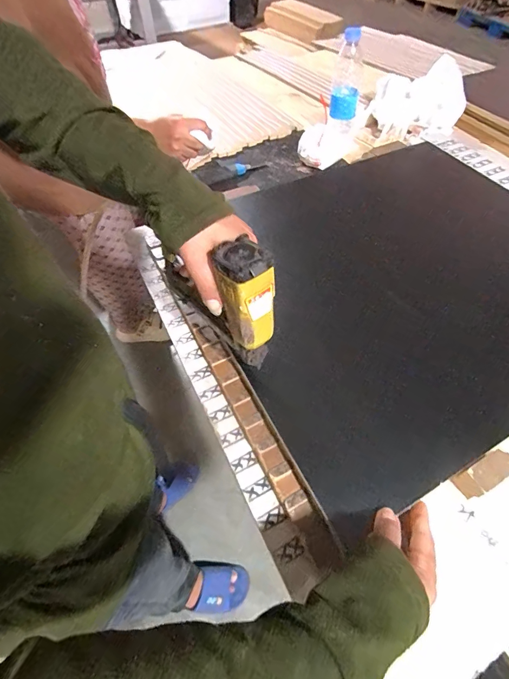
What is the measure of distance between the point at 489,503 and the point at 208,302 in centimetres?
34.5

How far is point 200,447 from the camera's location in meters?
1.262

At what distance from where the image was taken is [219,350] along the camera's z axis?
0.461 meters

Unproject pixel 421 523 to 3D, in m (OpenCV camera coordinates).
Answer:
(0.150, 0.164, 0.324)

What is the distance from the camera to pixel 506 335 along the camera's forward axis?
2.222 feet

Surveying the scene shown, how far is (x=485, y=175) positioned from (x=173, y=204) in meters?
0.649

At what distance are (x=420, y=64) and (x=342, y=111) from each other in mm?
676

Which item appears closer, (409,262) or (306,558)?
(306,558)

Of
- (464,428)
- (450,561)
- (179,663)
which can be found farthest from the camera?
(464,428)

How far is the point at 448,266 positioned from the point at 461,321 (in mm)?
115

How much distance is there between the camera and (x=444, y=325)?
28.78 inches

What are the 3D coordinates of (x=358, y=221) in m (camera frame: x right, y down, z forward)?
(0.232, -0.266, 0.790)

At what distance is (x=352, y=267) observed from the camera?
0.821 m

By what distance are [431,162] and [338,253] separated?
0.257 m

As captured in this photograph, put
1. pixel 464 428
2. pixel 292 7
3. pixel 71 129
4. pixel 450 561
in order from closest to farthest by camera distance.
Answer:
pixel 71 129, pixel 450 561, pixel 464 428, pixel 292 7

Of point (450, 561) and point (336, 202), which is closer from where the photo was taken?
point (450, 561)

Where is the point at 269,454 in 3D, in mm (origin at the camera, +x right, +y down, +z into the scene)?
(17, 119, 385)

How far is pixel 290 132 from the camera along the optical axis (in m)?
0.866

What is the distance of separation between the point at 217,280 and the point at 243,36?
2.679 metres

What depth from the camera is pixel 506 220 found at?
0.630 metres

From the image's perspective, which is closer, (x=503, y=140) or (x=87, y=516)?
(x=87, y=516)

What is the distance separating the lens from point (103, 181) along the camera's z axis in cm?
33.6

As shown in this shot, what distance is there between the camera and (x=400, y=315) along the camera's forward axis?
0.783 m
